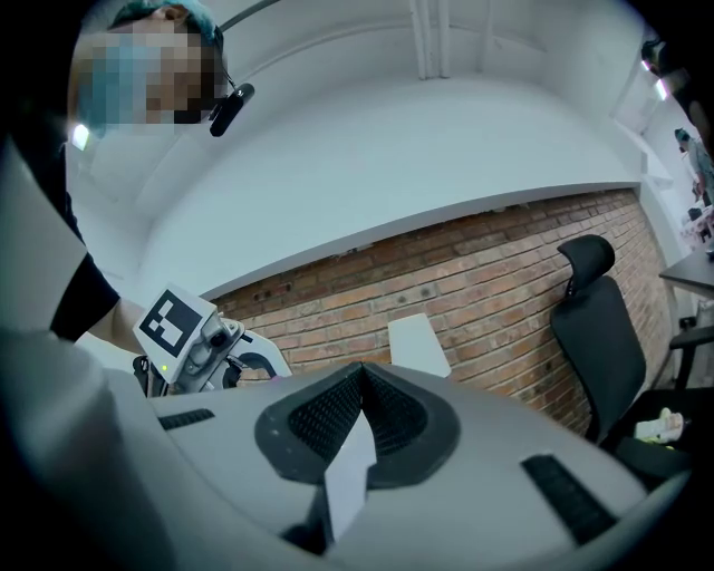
> Depth to the brick wall near (491,279), please. Answer in millimetres.
approx. 523 mm
> How far is pixel (455,263) from where the picture was taken in millimetres?
approx. 569 mm
> Could you estimate how far pixel (209,239) is from the camera in millimetres?
approx. 768 mm
